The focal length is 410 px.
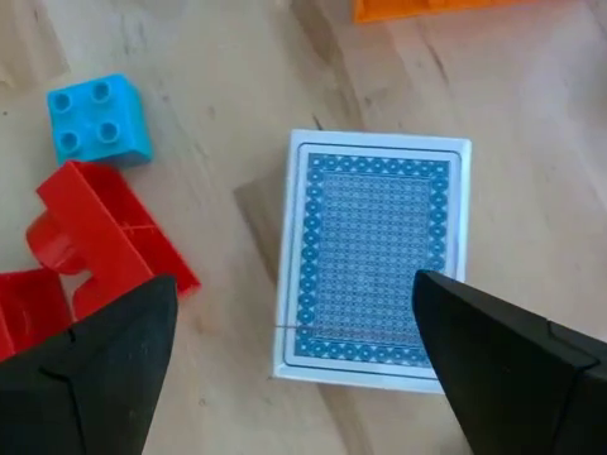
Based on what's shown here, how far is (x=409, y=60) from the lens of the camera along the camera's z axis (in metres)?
0.17

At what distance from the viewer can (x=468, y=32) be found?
0.17 meters

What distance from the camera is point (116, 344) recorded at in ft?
0.22

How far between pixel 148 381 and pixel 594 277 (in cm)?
16.8

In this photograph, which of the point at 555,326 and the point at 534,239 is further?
the point at 534,239

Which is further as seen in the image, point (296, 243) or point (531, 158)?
point (531, 158)

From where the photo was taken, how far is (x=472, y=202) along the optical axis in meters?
0.17

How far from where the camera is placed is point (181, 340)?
0.542 ft

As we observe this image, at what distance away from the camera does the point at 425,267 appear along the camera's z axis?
15.0 cm

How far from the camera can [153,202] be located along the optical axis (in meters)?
0.17

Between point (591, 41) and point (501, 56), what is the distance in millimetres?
35

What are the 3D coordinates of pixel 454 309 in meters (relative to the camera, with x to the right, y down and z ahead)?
(0.032, 0.017, 0.091)

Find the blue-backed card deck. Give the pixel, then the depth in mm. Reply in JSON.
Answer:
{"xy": [373, 253], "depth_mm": 150}

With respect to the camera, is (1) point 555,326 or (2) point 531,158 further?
(2) point 531,158

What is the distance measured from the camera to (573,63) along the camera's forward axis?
0.17m

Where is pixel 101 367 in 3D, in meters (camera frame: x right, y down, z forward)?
(-0.032, 0.022, 0.063)

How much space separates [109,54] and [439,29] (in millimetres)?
142

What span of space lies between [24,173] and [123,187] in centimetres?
5.1
